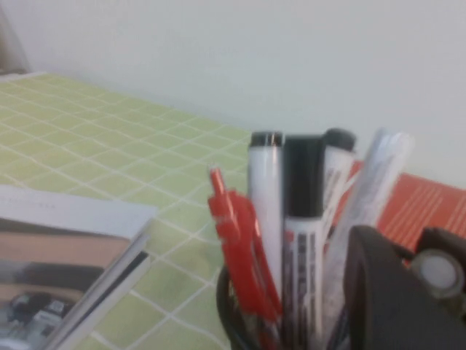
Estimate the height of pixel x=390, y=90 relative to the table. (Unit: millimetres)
~89 millimeters
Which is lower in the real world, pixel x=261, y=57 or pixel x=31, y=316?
Pixel x=31, y=316
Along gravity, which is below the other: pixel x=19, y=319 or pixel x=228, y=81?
Pixel x=19, y=319
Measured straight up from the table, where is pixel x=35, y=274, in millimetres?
~30 millimeters
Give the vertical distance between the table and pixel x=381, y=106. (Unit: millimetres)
~69 millimeters
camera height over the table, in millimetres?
~212 millimeters
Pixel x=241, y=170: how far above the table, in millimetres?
~0 millimeters
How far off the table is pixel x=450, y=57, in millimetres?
~133 millimeters
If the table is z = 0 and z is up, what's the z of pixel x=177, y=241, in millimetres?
~0 millimeters
